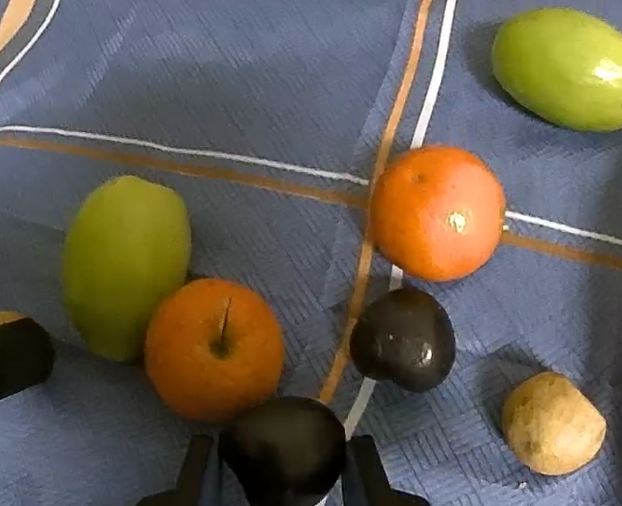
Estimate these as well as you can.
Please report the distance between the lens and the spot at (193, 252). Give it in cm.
roughly 16.5 cm
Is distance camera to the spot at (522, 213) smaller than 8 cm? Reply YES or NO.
NO
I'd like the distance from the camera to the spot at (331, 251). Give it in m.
roughly 0.157 m
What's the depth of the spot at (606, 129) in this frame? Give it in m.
roughly 0.150 m
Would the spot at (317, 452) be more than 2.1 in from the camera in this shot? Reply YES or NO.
YES
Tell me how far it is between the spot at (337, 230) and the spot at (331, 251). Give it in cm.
roughly 0.7 cm
